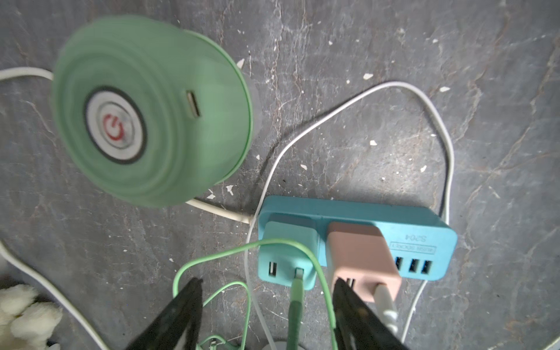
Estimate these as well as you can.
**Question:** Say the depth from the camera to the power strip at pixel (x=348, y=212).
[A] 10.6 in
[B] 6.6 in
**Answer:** B

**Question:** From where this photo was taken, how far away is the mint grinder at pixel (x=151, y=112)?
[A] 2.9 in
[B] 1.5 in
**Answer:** A

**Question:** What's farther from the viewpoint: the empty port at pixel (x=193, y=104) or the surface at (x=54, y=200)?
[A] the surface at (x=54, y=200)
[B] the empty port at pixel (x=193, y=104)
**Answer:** A

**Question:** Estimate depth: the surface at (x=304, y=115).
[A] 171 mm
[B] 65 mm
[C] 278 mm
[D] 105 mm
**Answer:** A

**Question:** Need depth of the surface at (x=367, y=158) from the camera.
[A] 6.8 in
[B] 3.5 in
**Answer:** A

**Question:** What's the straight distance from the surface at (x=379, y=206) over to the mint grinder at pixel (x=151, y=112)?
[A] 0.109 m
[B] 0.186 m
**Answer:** B

